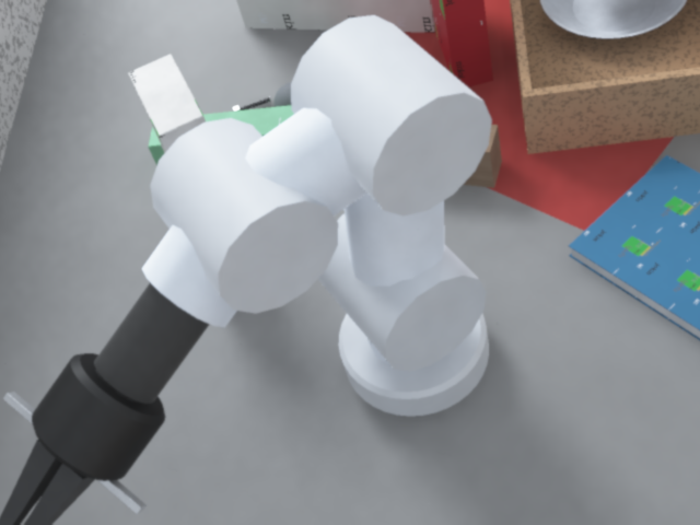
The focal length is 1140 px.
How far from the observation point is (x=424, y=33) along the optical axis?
1.202 metres

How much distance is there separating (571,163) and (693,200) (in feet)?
0.393

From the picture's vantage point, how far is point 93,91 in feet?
4.086

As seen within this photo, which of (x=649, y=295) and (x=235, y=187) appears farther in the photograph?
(x=649, y=295)

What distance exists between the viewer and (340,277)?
2.840 ft

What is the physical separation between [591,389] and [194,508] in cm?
33.0

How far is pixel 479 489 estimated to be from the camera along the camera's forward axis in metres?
0.881

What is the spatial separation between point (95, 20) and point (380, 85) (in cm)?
71.0

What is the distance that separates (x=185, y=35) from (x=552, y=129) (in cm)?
45.1

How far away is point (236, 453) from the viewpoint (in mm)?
938

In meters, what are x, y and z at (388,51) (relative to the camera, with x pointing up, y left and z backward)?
(0.133, -0.025, -0.727)

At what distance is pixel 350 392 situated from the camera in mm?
954

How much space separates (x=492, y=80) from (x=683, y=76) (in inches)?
8.06

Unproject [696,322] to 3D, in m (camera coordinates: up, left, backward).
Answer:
(-0.047, -0.274, -0.919)

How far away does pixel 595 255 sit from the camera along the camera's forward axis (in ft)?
3.198

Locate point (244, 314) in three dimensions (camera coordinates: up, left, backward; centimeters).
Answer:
(-4.7, 9.5, -102.3)

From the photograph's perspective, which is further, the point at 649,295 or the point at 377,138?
the point at 649,295

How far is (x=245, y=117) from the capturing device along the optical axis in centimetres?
111.2

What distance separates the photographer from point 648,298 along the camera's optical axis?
3.101 feet

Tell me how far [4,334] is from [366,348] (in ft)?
1.178
